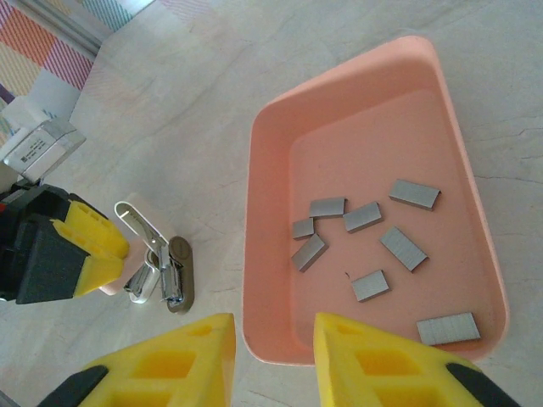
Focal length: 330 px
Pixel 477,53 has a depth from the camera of 8 inches.
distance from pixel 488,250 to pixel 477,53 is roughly 6 inches
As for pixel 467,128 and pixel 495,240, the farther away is pixel 467,128.
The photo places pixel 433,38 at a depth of 9 inches.
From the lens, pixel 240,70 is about 15 inches away.
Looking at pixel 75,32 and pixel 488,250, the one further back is pixel 75,32.
